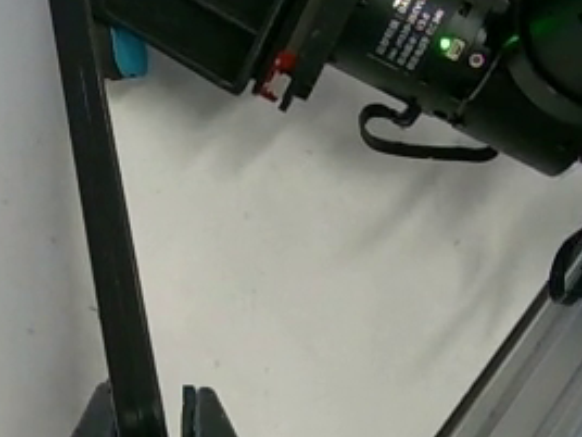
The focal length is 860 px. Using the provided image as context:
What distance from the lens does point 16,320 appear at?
1.078ft

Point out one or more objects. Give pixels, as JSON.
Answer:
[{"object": "whiteboard", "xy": [83, 103]}]

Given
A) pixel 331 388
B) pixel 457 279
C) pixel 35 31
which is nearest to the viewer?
pixel 35 31

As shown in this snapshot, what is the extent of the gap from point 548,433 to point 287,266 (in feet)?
0.58

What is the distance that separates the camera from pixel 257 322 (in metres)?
0.39

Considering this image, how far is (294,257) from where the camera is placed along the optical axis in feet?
1.33

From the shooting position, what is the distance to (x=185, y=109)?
0.40 m

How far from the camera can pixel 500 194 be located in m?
0.48

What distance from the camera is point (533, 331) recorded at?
47.3 cm

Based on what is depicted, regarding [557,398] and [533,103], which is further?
[557,398]

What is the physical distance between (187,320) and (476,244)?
177mm

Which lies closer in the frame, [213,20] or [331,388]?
[213,20]

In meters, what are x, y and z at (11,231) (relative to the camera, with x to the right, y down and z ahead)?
(-0.113, 0.005, 0.338)

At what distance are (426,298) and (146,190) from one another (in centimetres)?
15.7

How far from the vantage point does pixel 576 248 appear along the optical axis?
19.87 inches

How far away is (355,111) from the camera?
1.466 feet

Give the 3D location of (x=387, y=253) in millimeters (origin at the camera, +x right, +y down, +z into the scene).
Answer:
(48, 18, 435)

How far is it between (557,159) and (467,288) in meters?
0.12
